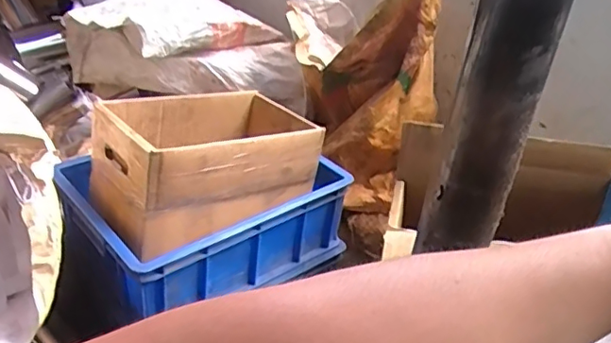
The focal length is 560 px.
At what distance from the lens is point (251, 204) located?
87.1 cm

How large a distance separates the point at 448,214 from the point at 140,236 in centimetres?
48.2

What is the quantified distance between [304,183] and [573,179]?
40.6 cm

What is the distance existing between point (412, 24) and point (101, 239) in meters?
0.68

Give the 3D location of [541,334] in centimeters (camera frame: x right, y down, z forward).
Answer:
(11.6, 8.0, 27.7)

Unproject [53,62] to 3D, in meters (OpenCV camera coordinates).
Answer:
(-0.661, -0.285, 1.479)

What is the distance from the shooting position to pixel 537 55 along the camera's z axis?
39.6cm

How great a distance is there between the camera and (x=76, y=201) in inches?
31.90

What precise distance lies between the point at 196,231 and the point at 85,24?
2.163 feet

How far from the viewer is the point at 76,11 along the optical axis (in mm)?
1235

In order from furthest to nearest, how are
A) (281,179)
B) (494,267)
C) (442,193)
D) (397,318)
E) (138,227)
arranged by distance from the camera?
1. (281,179)
2. (138,227)
3. (442,193)
4. (494,267)
5. (397,318)

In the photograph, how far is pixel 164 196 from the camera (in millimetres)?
764

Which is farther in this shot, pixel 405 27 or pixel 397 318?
pixel 405 27

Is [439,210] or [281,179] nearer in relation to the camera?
[439,210]

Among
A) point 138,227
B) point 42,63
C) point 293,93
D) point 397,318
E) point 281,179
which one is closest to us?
point 397,318

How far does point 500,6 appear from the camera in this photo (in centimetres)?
40.0

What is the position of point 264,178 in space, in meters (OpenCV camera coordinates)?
(-0.062, 0.010, 0.868)

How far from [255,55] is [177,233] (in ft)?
2.17

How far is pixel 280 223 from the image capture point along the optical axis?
33.95 inches

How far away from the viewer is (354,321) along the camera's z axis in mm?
236

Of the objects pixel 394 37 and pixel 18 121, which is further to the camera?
pixel 394 37

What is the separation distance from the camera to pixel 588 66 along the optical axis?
969 mm

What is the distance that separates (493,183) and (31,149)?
499 millimetres
